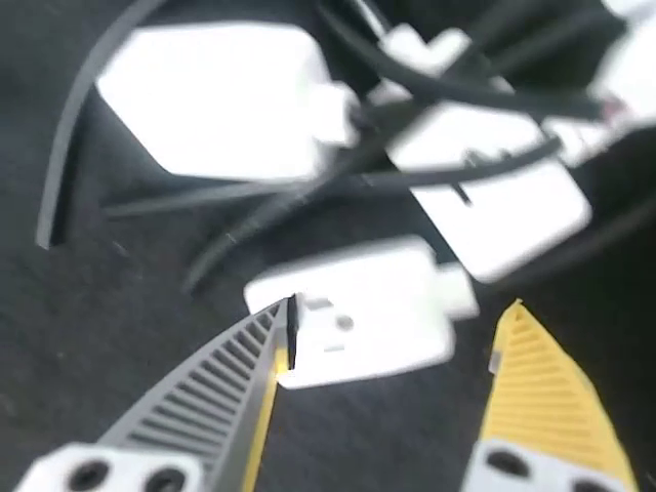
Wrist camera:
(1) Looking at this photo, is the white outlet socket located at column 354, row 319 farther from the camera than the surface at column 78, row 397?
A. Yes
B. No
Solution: B
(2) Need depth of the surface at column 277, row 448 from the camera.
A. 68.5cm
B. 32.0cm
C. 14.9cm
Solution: C
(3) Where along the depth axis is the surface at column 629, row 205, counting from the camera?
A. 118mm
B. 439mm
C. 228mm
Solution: A
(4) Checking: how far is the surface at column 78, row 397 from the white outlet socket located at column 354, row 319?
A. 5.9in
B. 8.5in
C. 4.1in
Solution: C
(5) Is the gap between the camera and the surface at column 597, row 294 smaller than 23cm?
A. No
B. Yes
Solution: B
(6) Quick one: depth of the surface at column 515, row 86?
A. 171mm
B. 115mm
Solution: B
